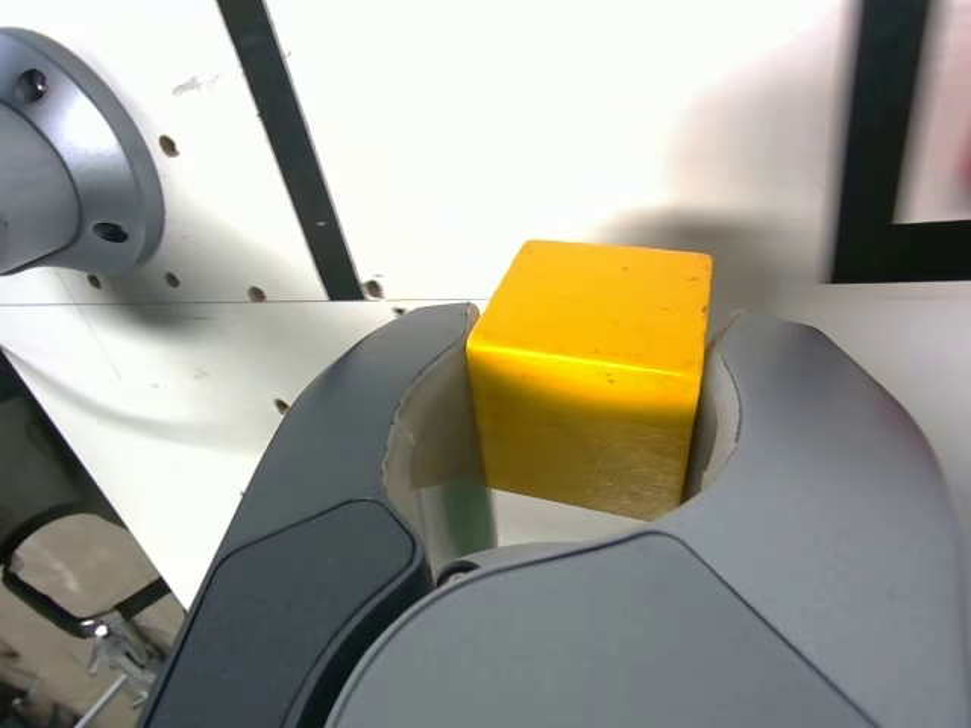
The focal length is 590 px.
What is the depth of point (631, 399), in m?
0.097
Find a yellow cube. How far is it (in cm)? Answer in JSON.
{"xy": [592, 378], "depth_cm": 9.7}
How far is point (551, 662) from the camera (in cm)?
5.3
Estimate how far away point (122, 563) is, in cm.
242.8
